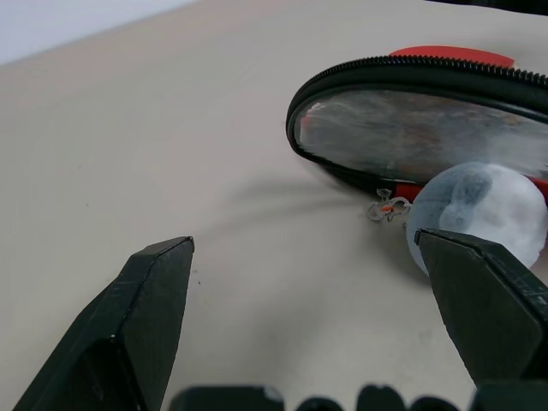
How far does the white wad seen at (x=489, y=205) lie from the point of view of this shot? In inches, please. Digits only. 6.2
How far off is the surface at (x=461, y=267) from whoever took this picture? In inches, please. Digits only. 3.2
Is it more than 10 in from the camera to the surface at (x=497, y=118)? no
